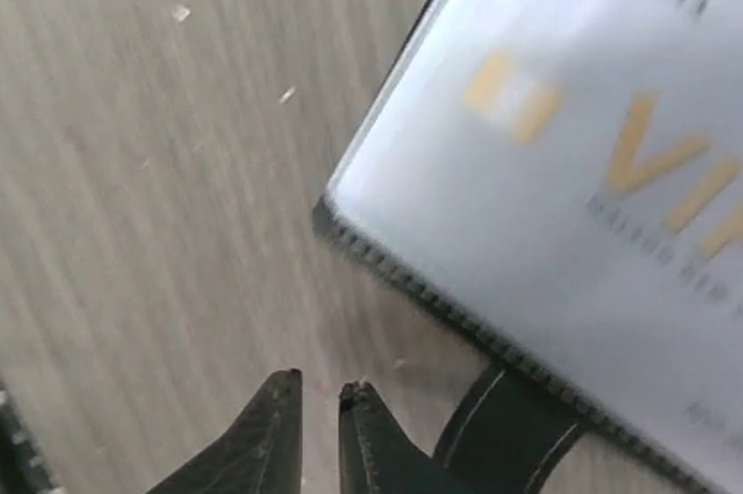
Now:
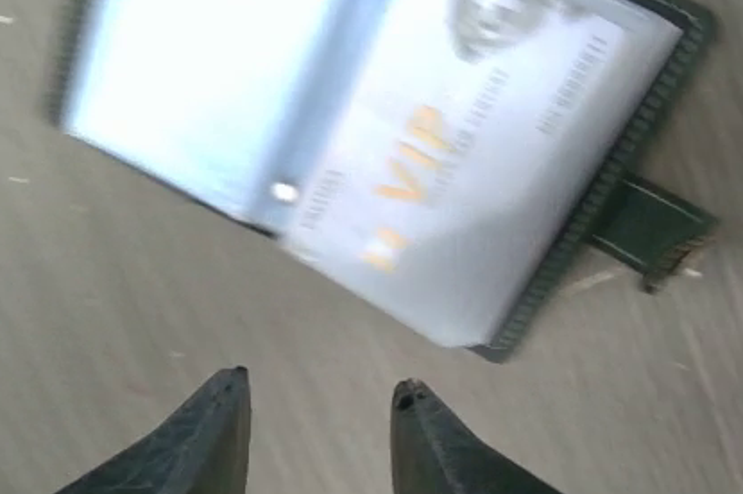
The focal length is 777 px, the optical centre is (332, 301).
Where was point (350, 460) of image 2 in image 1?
out of view
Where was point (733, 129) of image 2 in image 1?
out of view
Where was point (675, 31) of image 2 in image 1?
out of view
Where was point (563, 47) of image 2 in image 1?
out of view
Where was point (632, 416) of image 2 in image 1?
out of view
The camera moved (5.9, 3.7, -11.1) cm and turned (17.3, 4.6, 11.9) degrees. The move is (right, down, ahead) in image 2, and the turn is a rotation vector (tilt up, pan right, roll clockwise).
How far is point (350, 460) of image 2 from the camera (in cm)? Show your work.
Match in image 1: out of view, so can't triangulate
Estimated depth: about 25.2 cm
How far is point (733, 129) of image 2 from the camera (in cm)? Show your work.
Match in image 1: out of view, so can't triangulate
Estimated depth: about 18.7 cm
